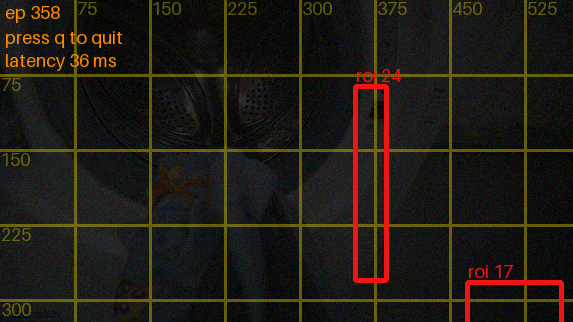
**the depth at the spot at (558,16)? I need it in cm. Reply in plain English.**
Close to 125.4 centimeters.

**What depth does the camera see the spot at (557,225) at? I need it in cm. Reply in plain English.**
Looks like 98.6 centimeters.

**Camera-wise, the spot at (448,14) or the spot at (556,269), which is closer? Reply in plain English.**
That's the spot at (448,14).

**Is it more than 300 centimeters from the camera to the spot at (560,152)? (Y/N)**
N

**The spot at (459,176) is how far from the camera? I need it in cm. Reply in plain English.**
Close to 119.3 centimeters.

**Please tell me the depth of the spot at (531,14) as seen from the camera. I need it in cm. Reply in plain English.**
I'd estimate 120.8 centimeters.

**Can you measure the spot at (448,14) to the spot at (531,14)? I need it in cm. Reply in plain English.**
approx 142.1 centimeters

